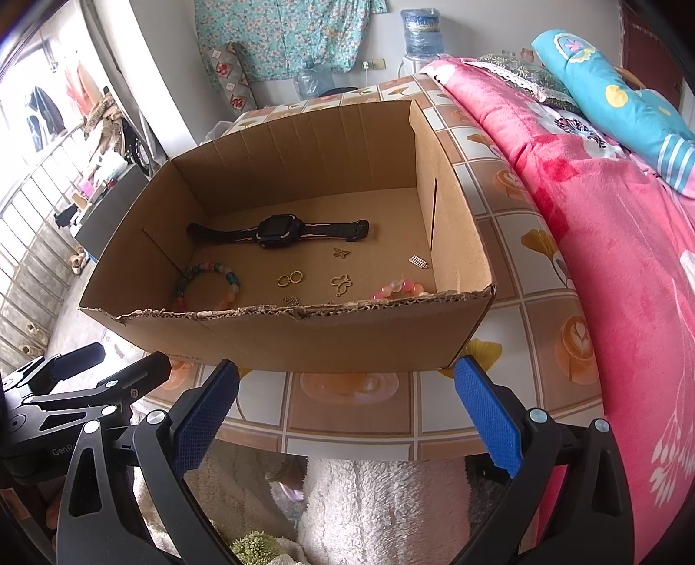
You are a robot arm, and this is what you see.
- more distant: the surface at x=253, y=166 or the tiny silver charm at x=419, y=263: the surface at x=253, y=166
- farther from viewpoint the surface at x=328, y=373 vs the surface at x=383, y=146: the surface at x=383, y=146
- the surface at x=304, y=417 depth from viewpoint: 18.6 cm
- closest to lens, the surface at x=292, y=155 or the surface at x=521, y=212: the surface at x=521, y=212
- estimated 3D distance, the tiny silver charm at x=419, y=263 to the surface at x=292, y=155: 18.2 cm
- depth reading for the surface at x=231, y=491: 21.8 cm
